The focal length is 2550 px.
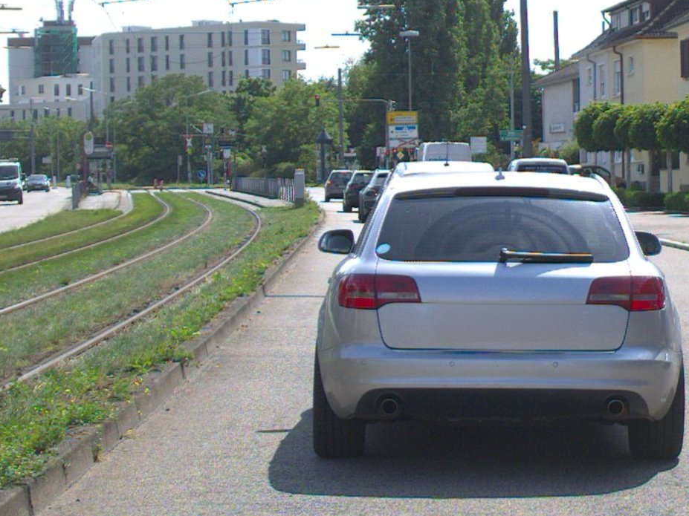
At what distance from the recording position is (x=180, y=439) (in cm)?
1408

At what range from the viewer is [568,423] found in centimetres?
1158

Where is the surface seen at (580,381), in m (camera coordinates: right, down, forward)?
(1.07, 0.56, 11.48)

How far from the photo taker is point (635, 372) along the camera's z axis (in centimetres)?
1155

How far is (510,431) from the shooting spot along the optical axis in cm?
1162

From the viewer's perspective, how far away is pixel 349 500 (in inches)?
451

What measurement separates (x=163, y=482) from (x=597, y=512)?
222cm

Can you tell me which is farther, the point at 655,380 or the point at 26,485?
the point at 655,380

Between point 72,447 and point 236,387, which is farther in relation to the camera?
point 236,387

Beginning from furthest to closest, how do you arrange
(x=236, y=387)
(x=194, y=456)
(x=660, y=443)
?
(x=236, y=387), (x=194, y=456), (x=660, y=443)

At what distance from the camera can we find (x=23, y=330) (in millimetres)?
22545

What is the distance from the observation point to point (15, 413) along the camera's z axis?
14968 millimetres

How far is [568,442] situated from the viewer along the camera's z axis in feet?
39.3

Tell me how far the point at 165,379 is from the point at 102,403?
57.0 inches

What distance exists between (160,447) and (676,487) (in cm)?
306

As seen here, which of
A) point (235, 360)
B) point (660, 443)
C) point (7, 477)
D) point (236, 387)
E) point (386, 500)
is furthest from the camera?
point (235, 360)

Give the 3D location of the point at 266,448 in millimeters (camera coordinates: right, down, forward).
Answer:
(-415, 1003, 13613)

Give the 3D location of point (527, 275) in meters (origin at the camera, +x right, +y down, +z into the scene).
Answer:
(0.83, 0.08, 11.63)

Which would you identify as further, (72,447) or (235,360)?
(235,360)

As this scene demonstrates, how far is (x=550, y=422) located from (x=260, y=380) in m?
6.63

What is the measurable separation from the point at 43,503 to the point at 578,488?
2.67 metres

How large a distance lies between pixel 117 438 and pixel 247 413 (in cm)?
268

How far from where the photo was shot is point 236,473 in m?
12.5
